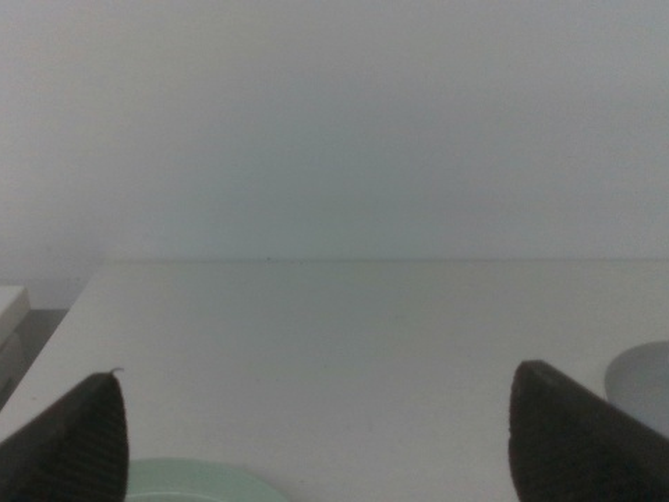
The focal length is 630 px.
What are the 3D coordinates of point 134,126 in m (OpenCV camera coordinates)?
(-0.189, -0.118, 0.589)

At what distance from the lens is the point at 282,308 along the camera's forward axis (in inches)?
21.94

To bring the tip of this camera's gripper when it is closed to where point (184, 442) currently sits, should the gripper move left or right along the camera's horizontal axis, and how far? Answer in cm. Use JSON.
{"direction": "left", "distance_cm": 9.2}

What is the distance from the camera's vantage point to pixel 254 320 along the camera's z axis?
0.539 meters

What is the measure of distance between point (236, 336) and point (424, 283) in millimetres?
193

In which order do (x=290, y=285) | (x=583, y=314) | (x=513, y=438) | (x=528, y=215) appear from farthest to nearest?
(x=528, y=215) > (x=290, y=285) > (x=583, y=314) > (x=513, y=438)

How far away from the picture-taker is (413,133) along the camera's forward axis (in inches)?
23.60

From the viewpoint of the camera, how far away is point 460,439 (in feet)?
1.338

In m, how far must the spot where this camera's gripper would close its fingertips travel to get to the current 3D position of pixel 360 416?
0.319

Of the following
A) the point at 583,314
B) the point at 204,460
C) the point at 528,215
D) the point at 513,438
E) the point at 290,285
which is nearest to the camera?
the point at 513,438

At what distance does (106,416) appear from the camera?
0.106m

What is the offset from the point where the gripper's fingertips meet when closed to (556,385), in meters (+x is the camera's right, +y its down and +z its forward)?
(0.039, -0.009, -0.014)

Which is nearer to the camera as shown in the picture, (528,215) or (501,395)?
(501,395)

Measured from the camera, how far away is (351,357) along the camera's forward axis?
491 millimetres

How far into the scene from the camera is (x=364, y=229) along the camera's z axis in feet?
2.095

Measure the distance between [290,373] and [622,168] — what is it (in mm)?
382

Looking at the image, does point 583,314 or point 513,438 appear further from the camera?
point 583,314

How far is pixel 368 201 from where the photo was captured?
626mm

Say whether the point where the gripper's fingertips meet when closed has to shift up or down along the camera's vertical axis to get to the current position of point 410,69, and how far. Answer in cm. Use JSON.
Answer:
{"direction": "up", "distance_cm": 19.5}

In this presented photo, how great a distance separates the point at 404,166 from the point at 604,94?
0.617ft

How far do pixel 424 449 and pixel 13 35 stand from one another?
1.610 ft

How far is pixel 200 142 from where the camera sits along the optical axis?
1.958 feet

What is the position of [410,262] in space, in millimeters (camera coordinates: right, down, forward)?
(77, 12, 647)

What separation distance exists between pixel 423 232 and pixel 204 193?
0.729 ft

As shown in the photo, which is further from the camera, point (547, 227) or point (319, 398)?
point (547, 227)

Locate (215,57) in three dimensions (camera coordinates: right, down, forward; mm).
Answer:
(-108, -174, 566)

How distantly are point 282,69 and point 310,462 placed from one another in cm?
34.9
